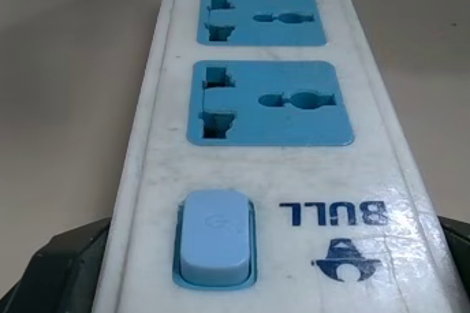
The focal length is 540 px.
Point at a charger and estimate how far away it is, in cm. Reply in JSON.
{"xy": [280, 301], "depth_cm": 7.6}
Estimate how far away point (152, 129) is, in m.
0.107
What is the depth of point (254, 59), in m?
0.125
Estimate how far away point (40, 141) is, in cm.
15.0
